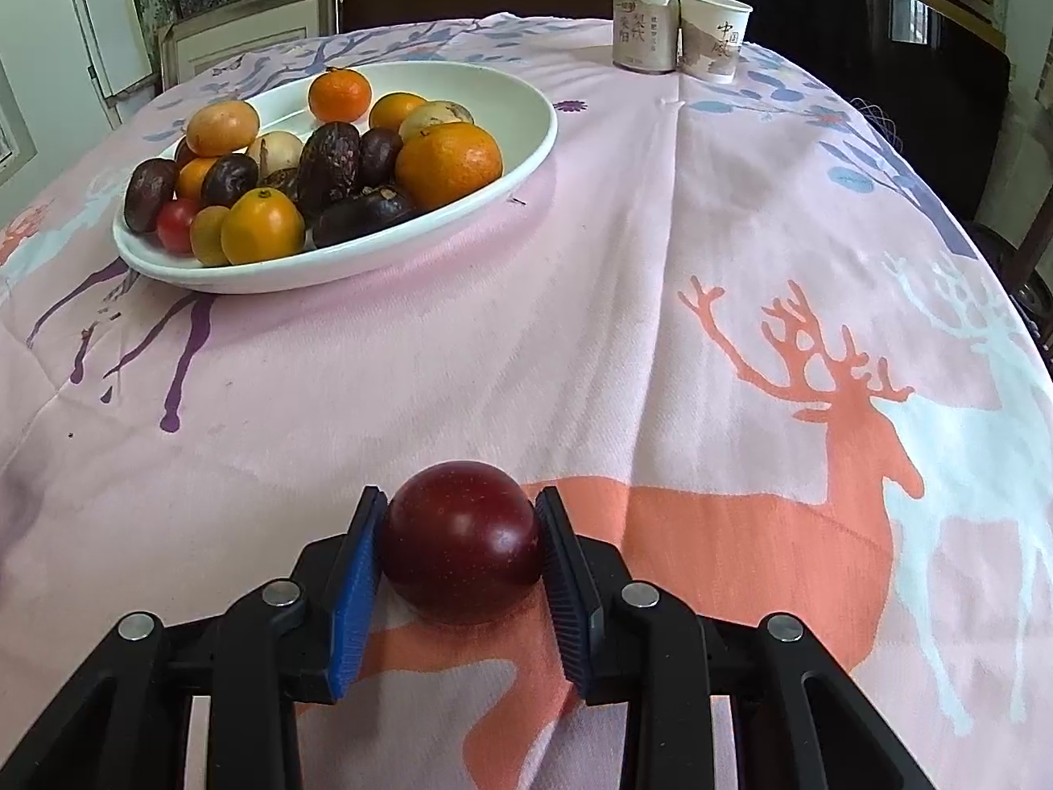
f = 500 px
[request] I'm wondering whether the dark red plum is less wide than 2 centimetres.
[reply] no
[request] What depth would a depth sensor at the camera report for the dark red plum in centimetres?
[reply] 9.8 centimetres
